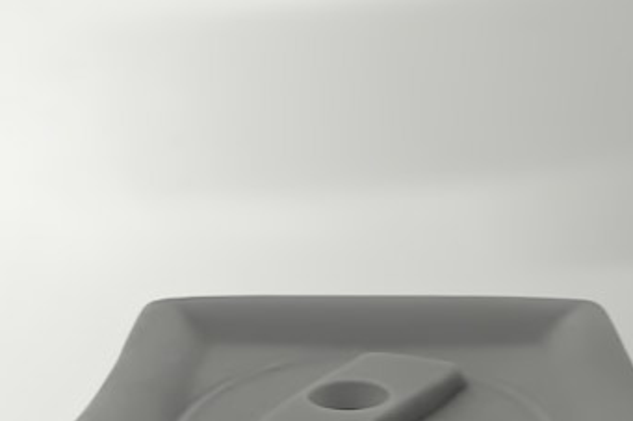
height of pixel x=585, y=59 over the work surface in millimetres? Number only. 0
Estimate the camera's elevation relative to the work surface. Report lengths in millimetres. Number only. 236
